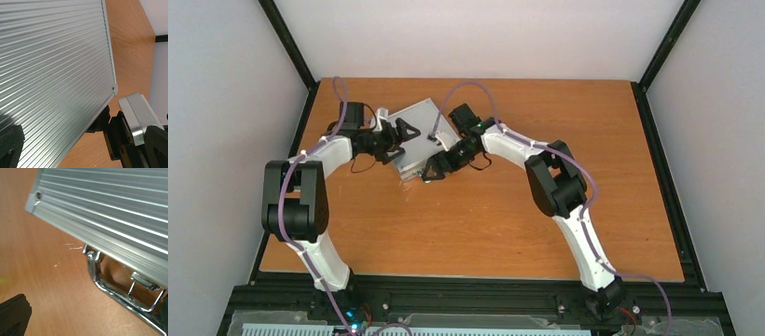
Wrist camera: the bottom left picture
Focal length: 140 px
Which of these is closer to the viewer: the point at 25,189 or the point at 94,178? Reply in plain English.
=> Of the point at 94,178 and the point at 25,189, the one nearer the lens is the point at 94,178.
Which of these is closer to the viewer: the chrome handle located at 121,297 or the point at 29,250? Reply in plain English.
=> Of the point at 29,250 and the chrome handle located at 121,297, the one nearer the lens is the chrome handle located at 121,297.
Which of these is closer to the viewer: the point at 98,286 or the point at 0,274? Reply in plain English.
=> Of the point at 0,274 and the point at 98,286, the one nearer the lens is the point at 98,286.
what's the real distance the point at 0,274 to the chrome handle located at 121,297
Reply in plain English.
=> The distance separating the point at 0,274 and the chrome handle located at 121,297 is roughly 28.2 cm.
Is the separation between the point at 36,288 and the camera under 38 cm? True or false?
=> True.
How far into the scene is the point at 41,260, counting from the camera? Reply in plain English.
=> From the lens, the point at 41,260 is about 20.9 cm away.
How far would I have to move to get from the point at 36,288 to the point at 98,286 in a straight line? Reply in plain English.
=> The distance of the point at 36,288 from the point at 98,286 is about 12.2 cm.
